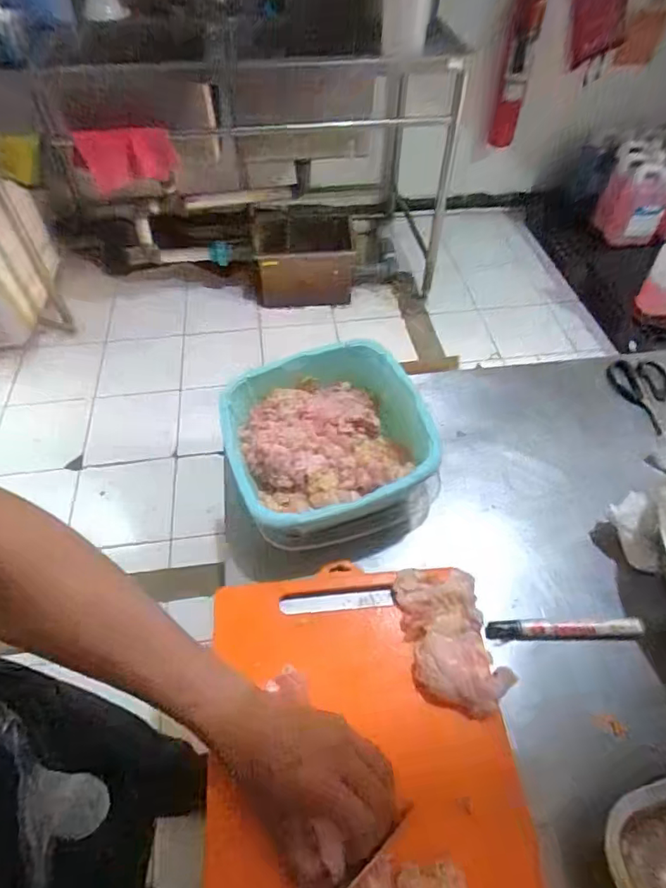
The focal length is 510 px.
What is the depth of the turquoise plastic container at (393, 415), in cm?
54.0
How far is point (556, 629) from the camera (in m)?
0.463
